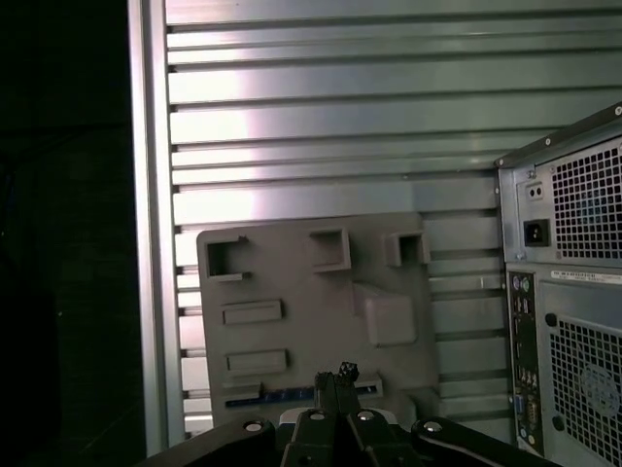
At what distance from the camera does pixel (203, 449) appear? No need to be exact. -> approx. 0.10m
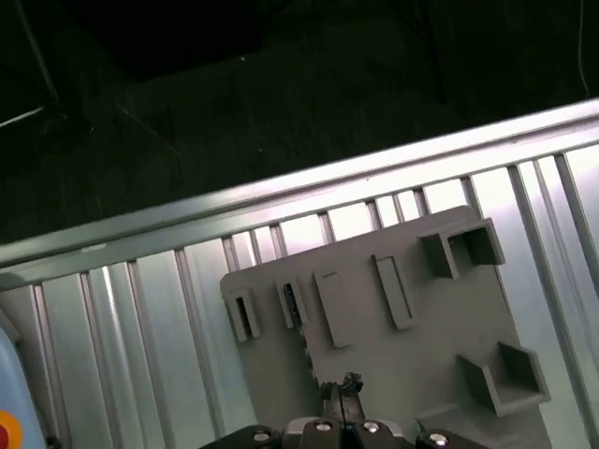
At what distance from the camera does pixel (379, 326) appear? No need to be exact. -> approx. 0.28m
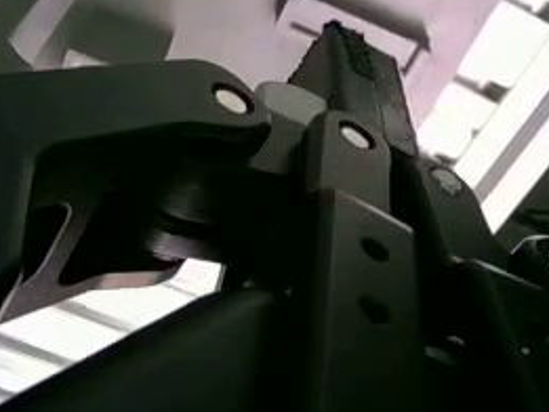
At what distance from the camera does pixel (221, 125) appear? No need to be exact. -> approx. 0.11m
